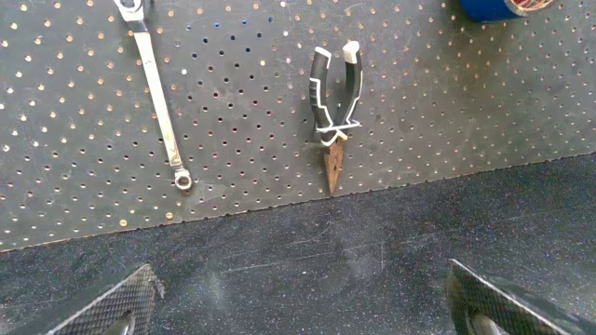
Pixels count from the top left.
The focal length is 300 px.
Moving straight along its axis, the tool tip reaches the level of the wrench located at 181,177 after 8.4 inches.
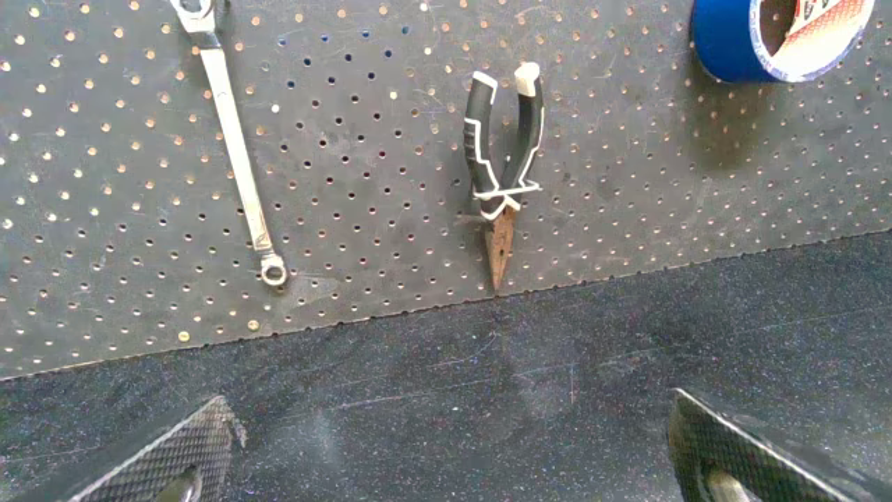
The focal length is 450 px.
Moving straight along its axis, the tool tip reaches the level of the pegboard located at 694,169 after 11.7 inches.
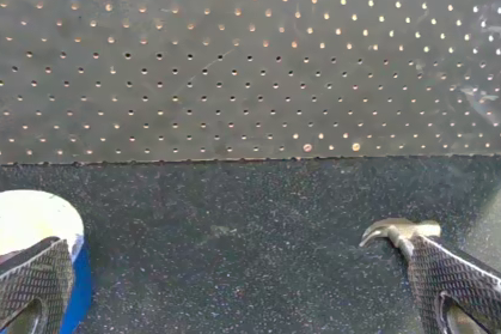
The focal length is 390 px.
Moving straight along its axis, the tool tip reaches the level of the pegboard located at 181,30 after 9.6 inches.
